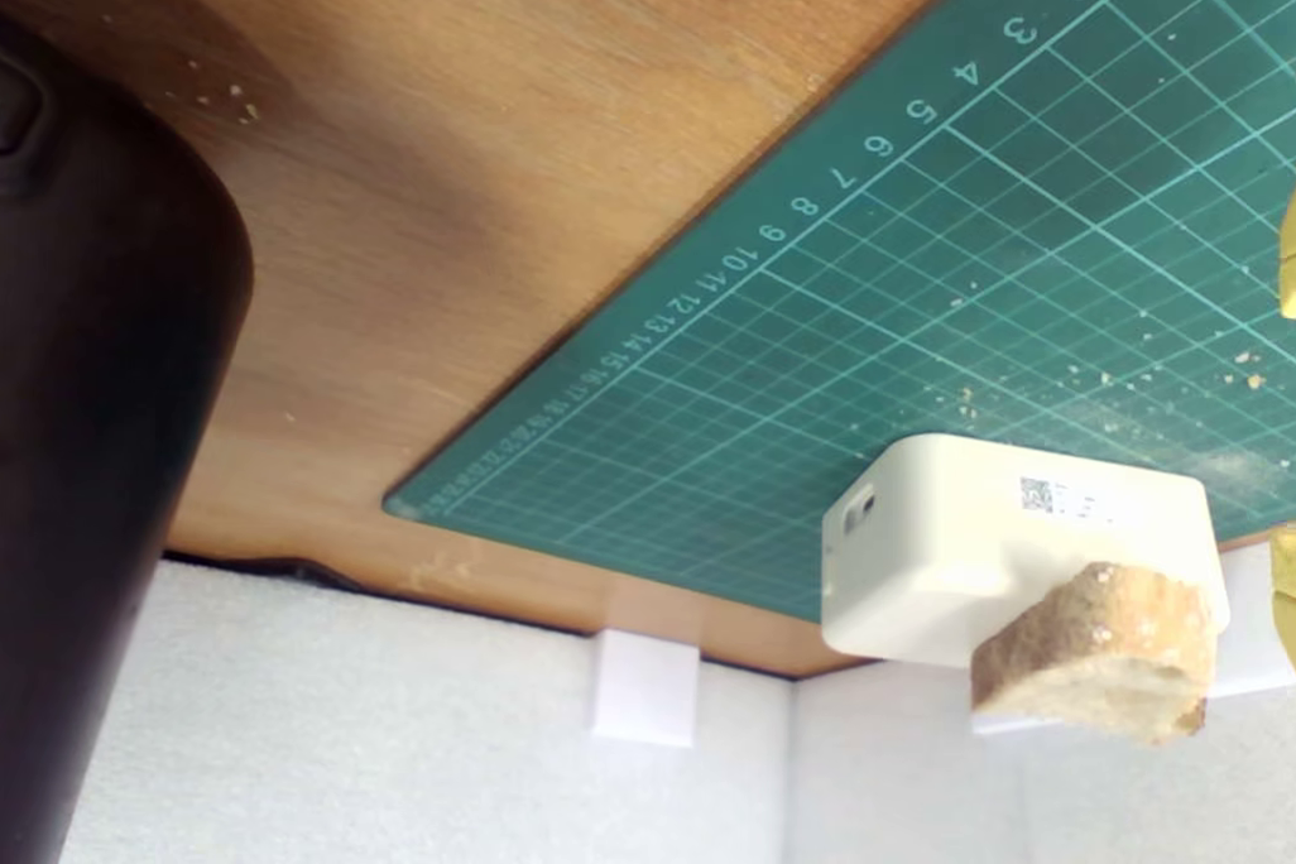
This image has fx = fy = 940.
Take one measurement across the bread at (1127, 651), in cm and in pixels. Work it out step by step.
Actual span ≈ 8.4 cm
Endpoints: (985, 640), (1213, 659)
Apparent span = √((1213 - 985)² + (659 - 640)²) = 229 px
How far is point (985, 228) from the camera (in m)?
0.251
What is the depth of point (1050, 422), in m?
0.344
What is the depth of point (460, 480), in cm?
41.0
